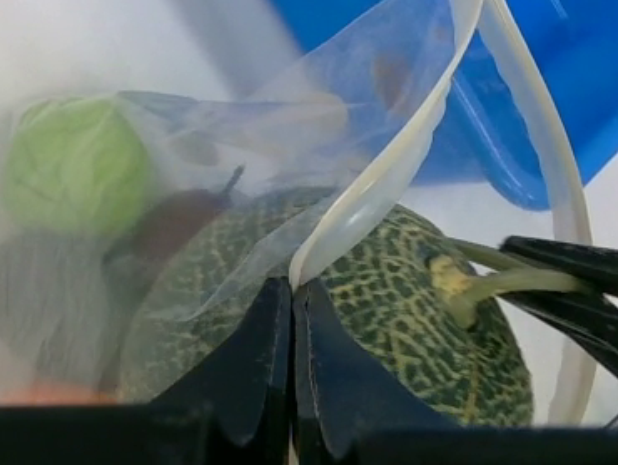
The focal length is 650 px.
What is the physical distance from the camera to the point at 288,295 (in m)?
0.132

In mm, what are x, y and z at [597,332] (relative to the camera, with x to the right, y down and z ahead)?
(73, 25, 168)

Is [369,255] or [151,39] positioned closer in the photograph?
[369,255]

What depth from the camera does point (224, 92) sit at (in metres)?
0.389

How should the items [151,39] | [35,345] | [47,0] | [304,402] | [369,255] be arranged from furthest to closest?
[151,39] → [47,0] → [35,345] → [369,255] → [304,402]

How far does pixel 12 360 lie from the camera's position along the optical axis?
0.315 meters

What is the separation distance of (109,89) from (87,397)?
165mm

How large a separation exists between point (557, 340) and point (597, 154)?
182mm

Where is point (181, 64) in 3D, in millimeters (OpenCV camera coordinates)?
(-75, -99, 378)

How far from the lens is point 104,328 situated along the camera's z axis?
0.336 metres

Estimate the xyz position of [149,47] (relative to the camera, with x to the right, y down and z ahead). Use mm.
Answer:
(-92, -106, 370)

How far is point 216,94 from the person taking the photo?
1.265 ft

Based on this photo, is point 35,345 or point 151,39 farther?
point 151,39

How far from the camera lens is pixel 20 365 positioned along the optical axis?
316 millimetres

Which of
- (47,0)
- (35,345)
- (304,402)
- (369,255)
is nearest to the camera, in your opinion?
(304,402)

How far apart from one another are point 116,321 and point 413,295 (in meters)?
0.213

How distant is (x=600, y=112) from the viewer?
0.383 metres

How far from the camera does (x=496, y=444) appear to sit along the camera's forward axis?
34 millimetres

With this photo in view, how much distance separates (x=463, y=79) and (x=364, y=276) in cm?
17.9

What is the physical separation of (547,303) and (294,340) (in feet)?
0.318

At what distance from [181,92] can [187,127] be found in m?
0.031

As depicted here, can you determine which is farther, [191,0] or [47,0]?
[191,0]

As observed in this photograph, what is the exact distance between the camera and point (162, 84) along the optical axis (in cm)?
37.1
